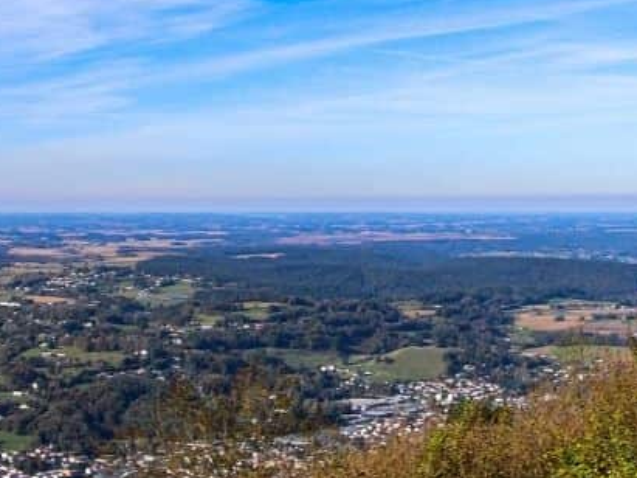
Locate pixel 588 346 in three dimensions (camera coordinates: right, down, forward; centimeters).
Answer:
(791, 318, 2801)

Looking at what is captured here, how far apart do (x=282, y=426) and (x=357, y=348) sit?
50326 millimetres

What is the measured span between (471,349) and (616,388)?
153ft

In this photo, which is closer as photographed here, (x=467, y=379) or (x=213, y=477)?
(x=213, y=477)

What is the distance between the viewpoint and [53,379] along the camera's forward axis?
75343mm

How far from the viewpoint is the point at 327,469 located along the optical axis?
87.4 feet

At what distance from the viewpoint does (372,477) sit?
25259 millimetres

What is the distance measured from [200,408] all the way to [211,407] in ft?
1.02

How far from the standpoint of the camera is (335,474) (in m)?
25.8

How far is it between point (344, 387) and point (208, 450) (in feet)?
121

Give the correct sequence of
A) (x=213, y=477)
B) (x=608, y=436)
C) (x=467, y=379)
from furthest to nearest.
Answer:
(x=467, y=379) → (x=213, y=477) → (x=608, y=436)

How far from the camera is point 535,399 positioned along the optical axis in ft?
93.2

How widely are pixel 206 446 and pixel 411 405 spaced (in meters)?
29.6

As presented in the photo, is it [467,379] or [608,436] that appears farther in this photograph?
[467,379]

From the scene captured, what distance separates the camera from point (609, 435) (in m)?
22.2

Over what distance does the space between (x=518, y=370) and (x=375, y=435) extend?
30.0 metres

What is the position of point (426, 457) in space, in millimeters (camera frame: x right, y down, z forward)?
(2826, 5612, 25155)

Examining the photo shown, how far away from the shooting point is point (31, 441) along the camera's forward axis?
6479 centimetres

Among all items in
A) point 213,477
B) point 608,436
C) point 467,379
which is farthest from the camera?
point 467,379

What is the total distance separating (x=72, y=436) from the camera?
2507 inches

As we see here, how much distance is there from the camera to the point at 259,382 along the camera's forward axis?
98.1 feet

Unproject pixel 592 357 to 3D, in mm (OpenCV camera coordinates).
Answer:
(7614, 3310, 26470)
